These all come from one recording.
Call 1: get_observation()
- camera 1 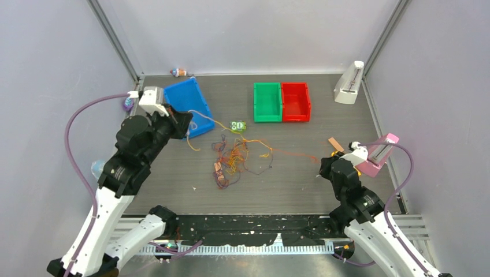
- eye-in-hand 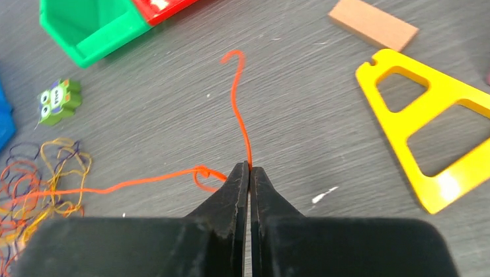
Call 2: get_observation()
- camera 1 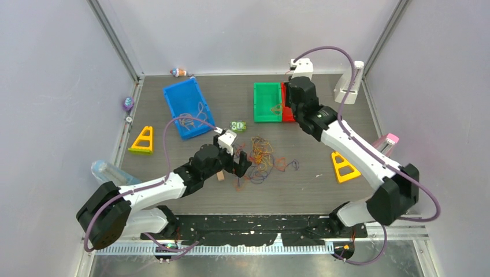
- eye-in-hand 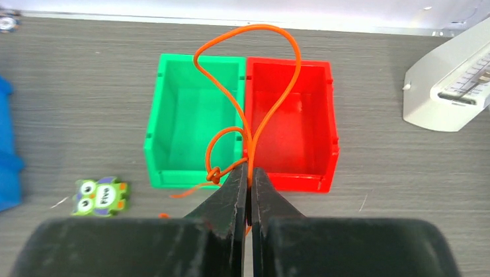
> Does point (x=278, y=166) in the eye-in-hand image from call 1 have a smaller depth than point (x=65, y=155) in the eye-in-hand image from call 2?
yep
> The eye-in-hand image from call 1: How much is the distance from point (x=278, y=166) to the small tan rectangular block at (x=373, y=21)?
~155 mm
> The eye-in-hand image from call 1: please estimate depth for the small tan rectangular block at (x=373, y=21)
~247 mm
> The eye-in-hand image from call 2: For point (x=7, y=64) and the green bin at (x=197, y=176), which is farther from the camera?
point (x=7, y=64)
